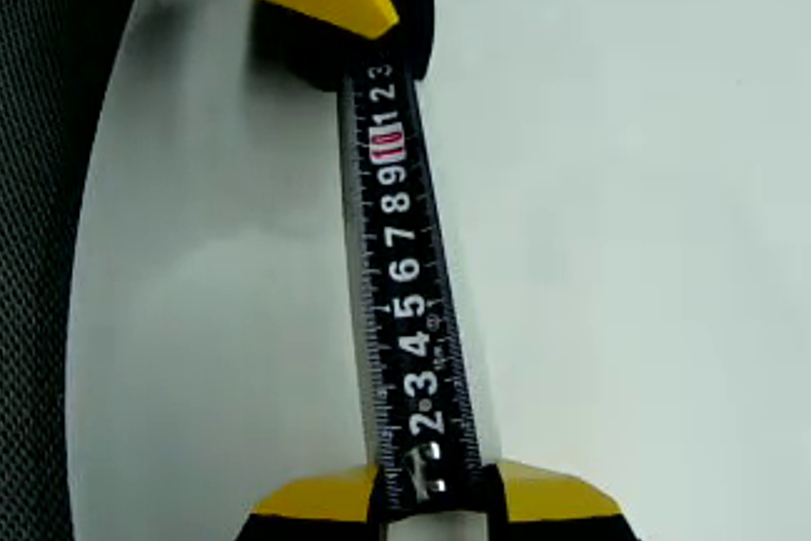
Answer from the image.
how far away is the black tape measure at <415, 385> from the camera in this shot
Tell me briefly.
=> Its depth is about 125 mm.
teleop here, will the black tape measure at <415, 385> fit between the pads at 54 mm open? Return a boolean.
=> True
